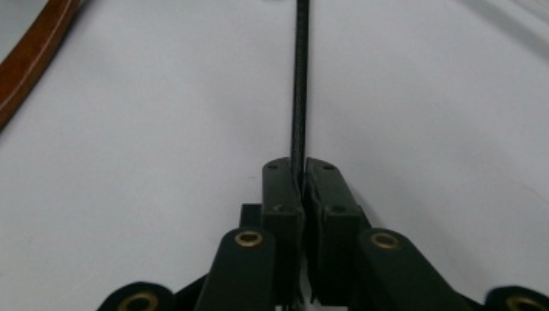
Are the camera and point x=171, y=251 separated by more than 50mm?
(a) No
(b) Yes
b
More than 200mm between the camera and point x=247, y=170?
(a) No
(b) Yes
a
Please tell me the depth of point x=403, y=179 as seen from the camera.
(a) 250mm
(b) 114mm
b
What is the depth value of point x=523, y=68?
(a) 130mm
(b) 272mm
a
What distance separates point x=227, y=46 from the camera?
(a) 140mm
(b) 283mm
a
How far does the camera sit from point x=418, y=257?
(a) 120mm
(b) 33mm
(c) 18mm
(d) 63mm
d
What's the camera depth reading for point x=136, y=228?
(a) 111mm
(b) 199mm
a
